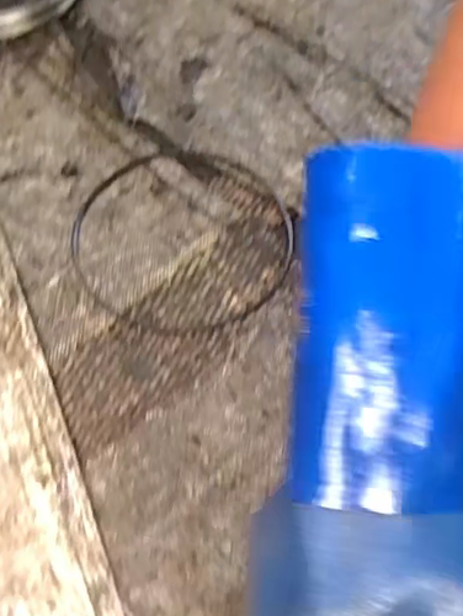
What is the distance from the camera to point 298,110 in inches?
24.14

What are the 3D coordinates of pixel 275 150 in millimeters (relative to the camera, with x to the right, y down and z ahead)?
(36, -131, 597)

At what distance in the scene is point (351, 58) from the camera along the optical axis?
627 mm

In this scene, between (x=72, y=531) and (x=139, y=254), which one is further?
(x=139, y=254)

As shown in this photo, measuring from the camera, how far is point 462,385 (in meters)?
0.25

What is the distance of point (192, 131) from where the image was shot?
0.61m

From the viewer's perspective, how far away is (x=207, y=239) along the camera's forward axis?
56.6 centimetres

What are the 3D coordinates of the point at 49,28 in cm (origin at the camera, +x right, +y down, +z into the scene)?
(-16.7, -25.7, 65.2)

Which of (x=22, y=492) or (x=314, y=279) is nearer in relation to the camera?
(x=314, y=279)

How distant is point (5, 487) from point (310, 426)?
1.082 feet

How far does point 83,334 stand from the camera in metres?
0.54

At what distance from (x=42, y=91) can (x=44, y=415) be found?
0.963 ft

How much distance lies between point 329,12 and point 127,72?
0.19m

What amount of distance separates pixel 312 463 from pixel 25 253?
1.268ft

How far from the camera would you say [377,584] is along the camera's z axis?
23.3 centimetres

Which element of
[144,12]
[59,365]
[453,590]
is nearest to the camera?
[453,590]

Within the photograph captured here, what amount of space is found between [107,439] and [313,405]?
302 millimetres

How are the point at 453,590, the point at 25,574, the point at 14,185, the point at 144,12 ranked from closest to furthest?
the point at 453,590, the point at 25,574, the point at 14,185, the point at 144,12

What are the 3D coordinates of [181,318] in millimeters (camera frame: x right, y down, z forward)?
(-38, 8, 545)

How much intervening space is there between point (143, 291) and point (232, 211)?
0.314 feet

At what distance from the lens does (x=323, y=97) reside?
615mm

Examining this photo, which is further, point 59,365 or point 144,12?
point 144,12

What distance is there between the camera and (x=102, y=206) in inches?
22.82
